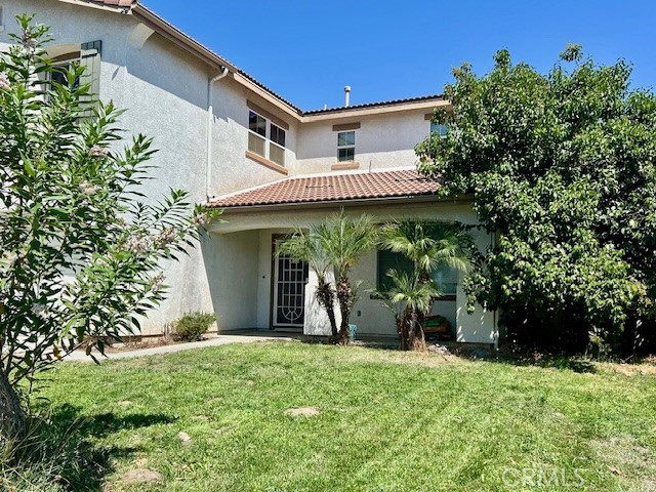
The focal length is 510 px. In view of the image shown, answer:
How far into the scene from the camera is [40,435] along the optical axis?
3.85 meters

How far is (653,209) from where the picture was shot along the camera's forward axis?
927 cm

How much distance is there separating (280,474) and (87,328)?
1.93 m

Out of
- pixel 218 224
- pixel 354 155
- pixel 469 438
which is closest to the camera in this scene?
pixel 469 438

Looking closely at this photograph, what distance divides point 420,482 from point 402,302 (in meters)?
9.76

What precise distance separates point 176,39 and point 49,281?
10503 millimetres

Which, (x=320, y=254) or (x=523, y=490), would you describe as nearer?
(x=523, y=490)

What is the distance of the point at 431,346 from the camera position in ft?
38.0

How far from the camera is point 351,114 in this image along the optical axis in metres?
17.2

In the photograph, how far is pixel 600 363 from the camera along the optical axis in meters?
9.75

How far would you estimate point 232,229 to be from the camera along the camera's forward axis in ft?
47.2

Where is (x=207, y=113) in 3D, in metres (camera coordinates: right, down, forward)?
(-3.36, -3.70, 14.15)

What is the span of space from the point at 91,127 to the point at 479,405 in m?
5.33

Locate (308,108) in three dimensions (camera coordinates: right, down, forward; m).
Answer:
(-0.71, -4.91, 18.09)

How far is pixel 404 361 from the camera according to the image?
970cm

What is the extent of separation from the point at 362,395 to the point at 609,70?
28.5 feet

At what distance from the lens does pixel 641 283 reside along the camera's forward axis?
9383mm

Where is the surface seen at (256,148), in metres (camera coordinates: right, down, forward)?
(-2.29, -3.15, 16.34)

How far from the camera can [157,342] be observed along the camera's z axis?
40.3 feet

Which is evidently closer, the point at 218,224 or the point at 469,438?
the point at 469,438

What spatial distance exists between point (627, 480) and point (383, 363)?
17.7 ft

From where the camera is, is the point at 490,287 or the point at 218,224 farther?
the point at 218,224

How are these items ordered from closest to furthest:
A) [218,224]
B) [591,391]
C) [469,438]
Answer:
[469,438]
[591,391]
[218,224]
